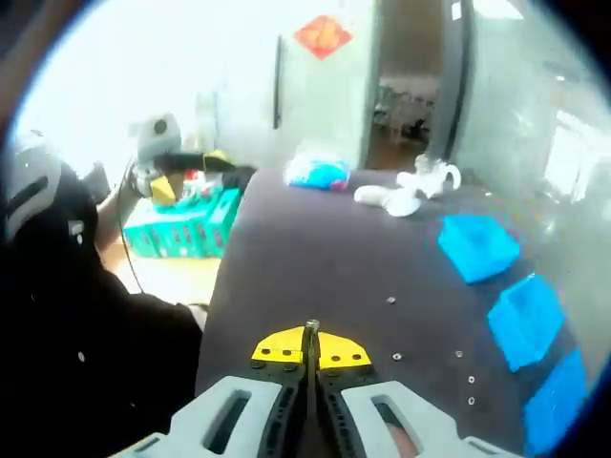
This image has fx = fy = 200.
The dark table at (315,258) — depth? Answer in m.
0.286 m, roughly.
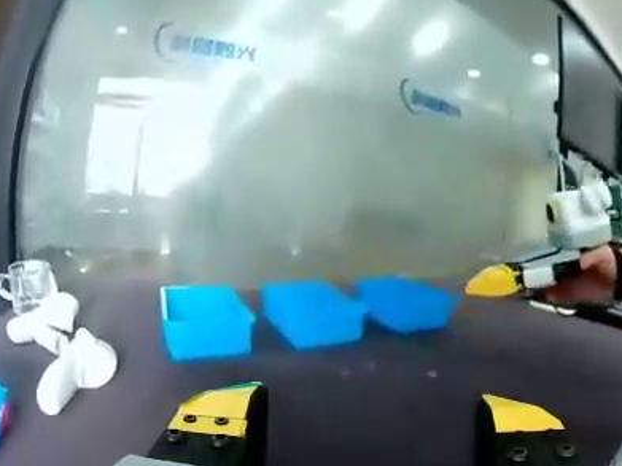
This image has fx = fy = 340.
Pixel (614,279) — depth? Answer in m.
0.253 m, roughly.
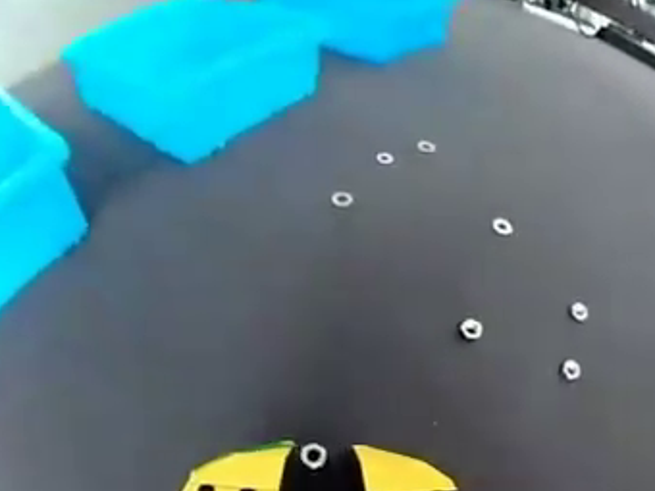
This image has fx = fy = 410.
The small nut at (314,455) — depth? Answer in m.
0.119 m, roughly.
